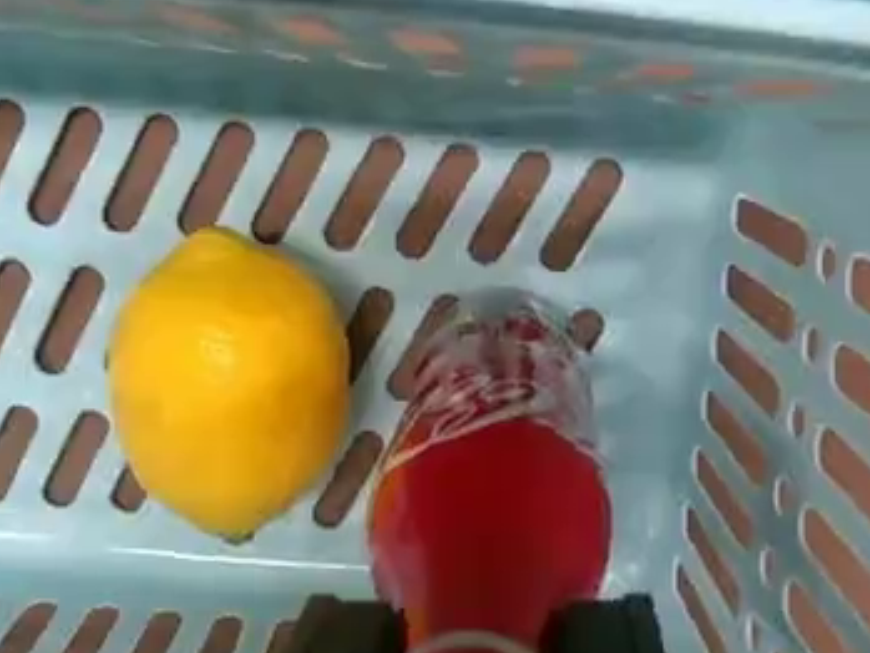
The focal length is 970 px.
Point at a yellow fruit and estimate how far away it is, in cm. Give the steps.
Location: (225, 367)
Opposite edges: (136, 473), (321, 288)
Size in the image = √((321 − 136)² + (473 − 288)²) = 262 px
Physical size ≈ 7.1 cm
Depth = focal length × physical size ÷ size in the image = 970 × 7.1 ÷ 262 = 26.3 cm
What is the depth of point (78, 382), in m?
0.301
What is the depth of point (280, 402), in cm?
25.3
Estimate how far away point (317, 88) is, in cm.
27.6
